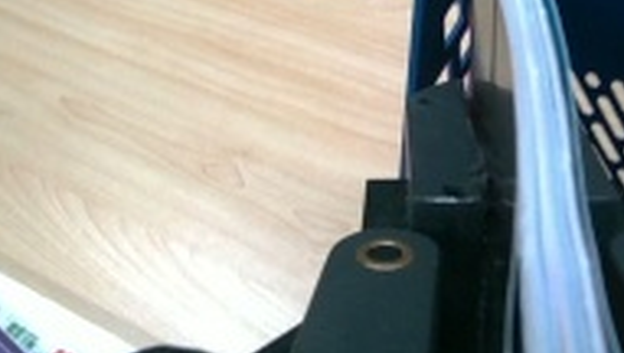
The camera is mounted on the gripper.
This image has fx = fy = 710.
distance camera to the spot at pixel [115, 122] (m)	0.489
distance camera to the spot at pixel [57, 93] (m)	0.513
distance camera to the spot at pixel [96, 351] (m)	0.389
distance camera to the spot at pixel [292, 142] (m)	0.454
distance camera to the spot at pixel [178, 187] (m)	0.453
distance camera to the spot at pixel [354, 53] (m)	0.482
